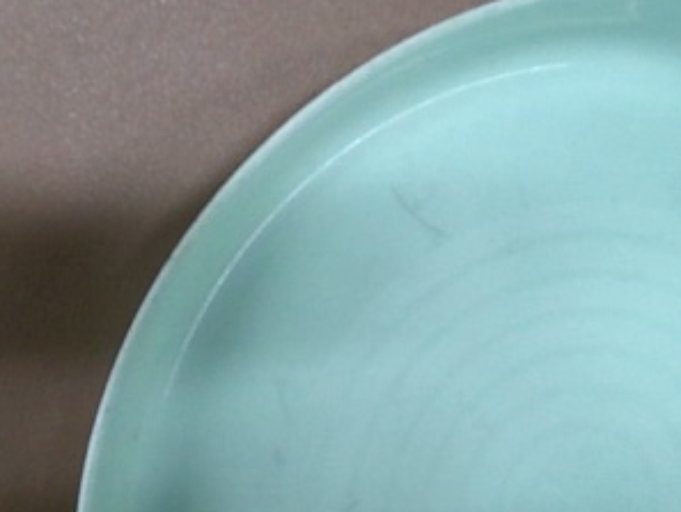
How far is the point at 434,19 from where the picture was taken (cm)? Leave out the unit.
14.8
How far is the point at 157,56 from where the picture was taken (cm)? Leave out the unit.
13.5
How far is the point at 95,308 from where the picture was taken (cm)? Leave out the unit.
13.8
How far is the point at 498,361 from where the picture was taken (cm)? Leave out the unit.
15.8
